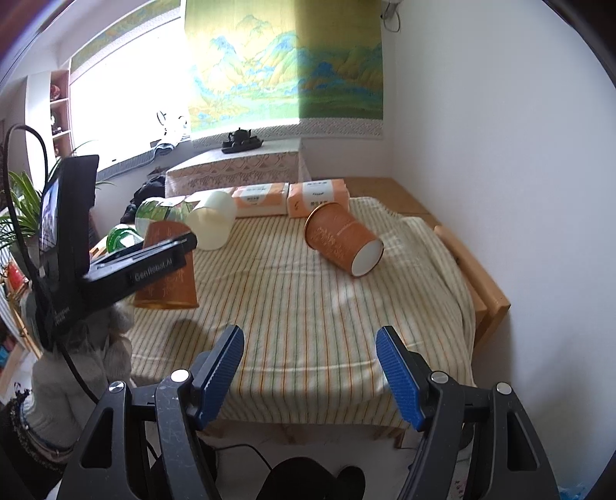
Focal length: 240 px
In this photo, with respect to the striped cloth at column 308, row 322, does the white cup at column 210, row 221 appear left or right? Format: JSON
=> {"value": "left"}
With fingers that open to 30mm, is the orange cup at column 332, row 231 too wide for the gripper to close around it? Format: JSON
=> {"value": true}
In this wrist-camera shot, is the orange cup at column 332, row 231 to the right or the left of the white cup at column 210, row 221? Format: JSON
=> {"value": "right"}
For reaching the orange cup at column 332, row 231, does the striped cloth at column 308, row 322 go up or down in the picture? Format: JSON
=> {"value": "up"}
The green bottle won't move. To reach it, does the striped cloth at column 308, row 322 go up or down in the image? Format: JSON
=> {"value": "up"}
